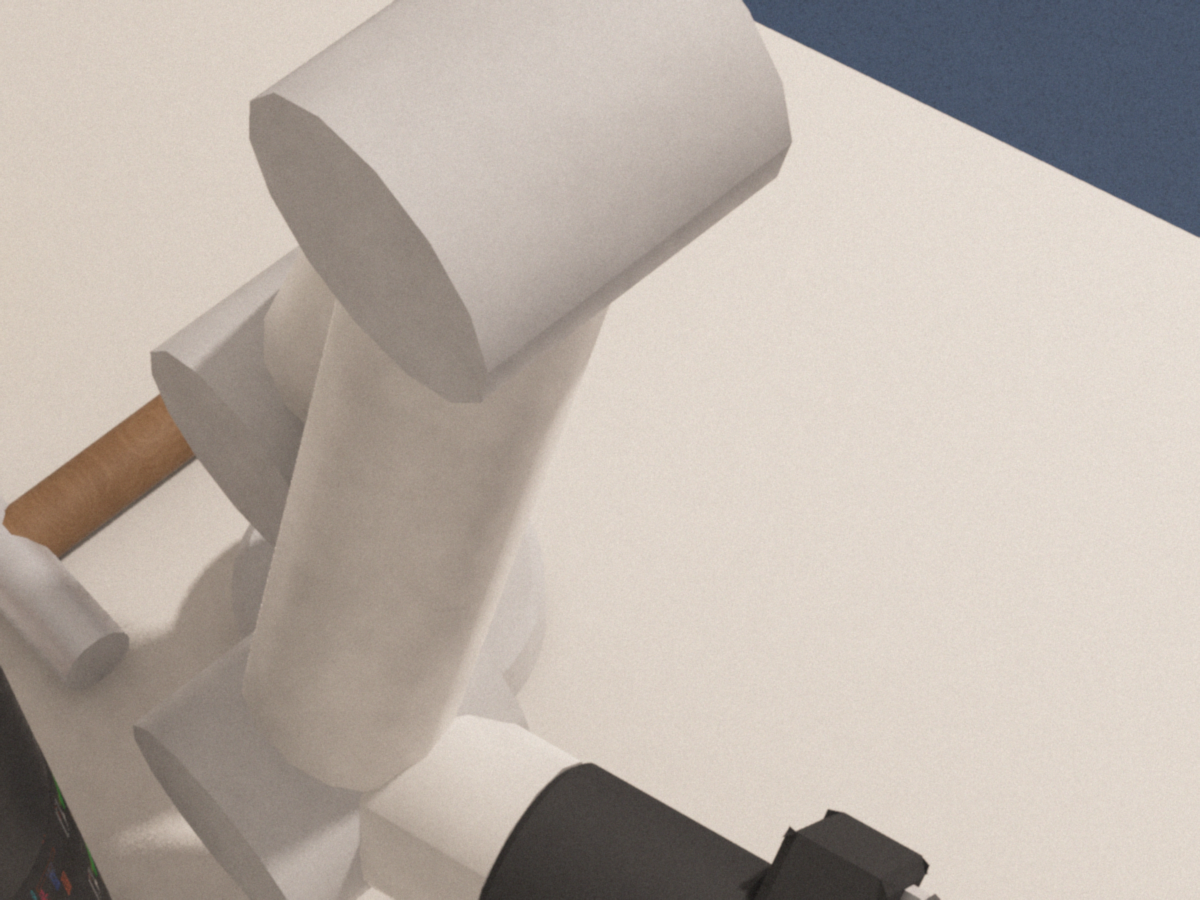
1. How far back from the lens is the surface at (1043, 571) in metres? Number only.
0.985
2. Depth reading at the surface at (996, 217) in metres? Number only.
1.057
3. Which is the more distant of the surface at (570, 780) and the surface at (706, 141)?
surface at (570, 780)
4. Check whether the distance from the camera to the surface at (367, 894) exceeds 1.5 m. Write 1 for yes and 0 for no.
0
